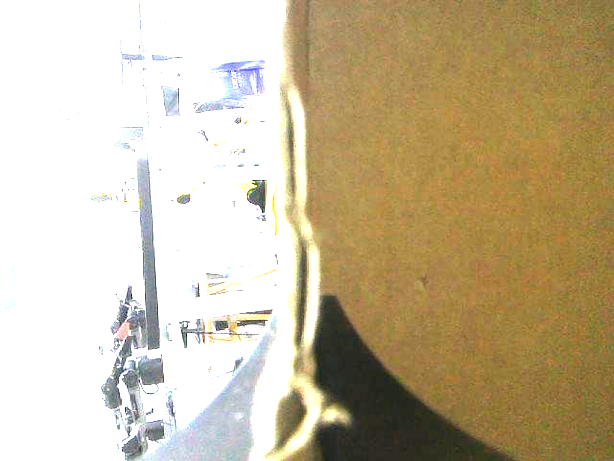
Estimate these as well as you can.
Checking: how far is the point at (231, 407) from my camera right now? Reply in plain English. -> Estimated at 2.8 inches.
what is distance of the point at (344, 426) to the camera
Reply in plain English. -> 2.6 inches or so.
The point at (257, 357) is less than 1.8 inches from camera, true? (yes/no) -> no
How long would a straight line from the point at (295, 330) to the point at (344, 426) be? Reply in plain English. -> About 1.3 inches, straight-line.
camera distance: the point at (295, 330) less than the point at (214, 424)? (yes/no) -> no
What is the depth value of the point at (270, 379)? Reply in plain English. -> It's roughly 3.1 inches from the lens.
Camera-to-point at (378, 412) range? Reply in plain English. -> 2.7 inches from the camera.
